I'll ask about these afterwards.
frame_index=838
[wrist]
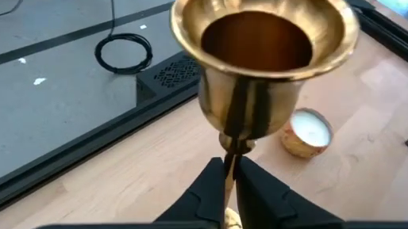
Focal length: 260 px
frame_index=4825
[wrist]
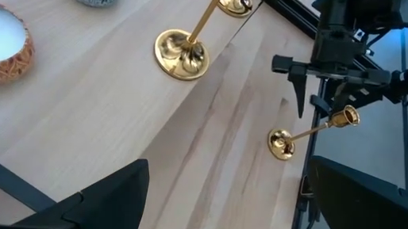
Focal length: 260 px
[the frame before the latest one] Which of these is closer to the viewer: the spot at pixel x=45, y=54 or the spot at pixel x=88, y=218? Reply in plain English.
The spot at pixel x=88, y=218 is in front.
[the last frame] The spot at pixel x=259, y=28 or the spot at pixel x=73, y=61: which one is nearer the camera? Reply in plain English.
The spot at pixel x=73, y=61, I think.
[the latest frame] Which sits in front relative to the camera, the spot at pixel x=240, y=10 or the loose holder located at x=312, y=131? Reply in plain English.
Closer: the spot at pixel x=240, y=10
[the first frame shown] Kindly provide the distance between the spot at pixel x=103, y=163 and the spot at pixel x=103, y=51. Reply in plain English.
Just about 1381 mm.
